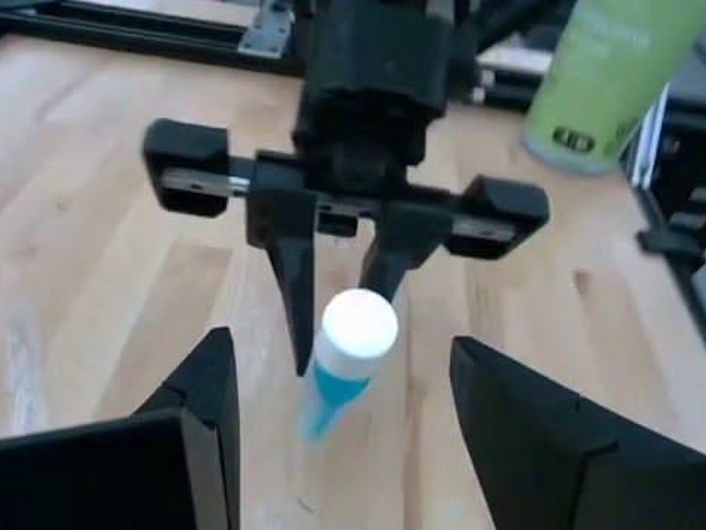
Camera-to-point (84,342) range? Give it in inches. A rough figure will do. Reply in plain English. Somewhere near 12 inches.
From where the camera is, is the white cap at (361,324) the more distant one compared to point (244,53)? Reply YES or NO. NO
I'd like the distance from the camera to point (8,199). Give it in inches. A rough figure will do. Reply in plain English. Maybe 15 inches.
Does point (264,106) fall at a range of less than 10 inches from the camera? Reply YES or NO. NO
How far back from the lens is point (325,206)? Give it in inches. A rough figure will do. Reply in plain English. Estimated at 9 inches.
Depth of point (619,224) from the viewer? Give it in inches. A rough figure will do. Reply in plain English. I'd estimate 18 inches.
What's the distance from my viewpoint to point (277,92)? Give it in inches. A rough figure will do. Reply in plain English. The camera is 22 inches from point (277,92).
Could you tell me how far apart the white cap at (361,324) and point (244,53) really are? Give it in inches. A rough figure will do. Reply in plain English. I get 20 inches.
